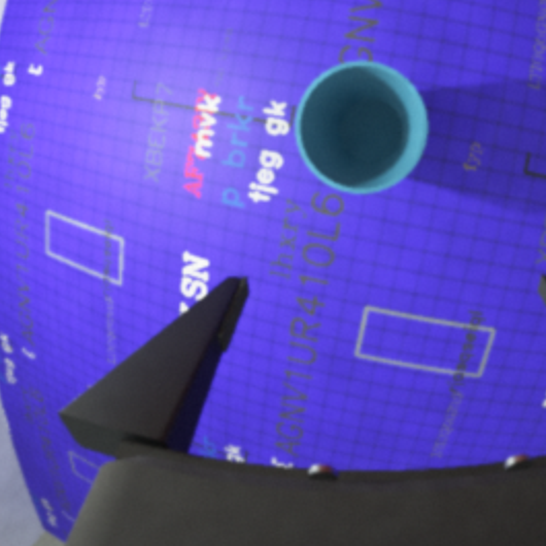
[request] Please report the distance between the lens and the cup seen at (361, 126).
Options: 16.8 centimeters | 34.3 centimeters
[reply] 34.3 centimeters
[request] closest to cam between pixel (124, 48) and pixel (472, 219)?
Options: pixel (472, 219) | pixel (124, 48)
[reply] pixel (472, 219)
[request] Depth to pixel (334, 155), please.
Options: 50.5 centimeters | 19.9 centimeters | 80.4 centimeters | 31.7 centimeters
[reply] 31.7 centimeters
